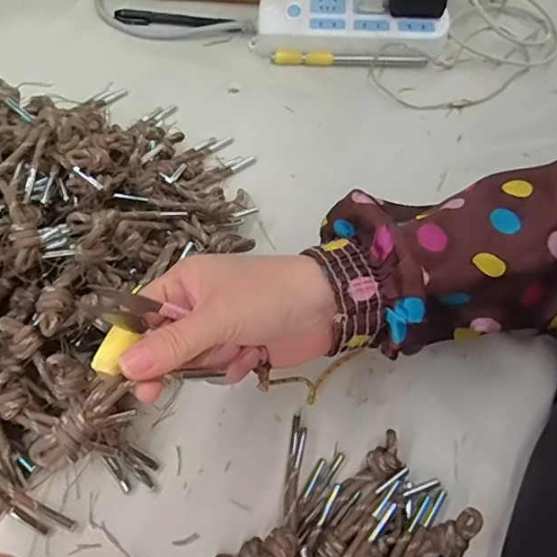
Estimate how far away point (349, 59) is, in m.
0.496
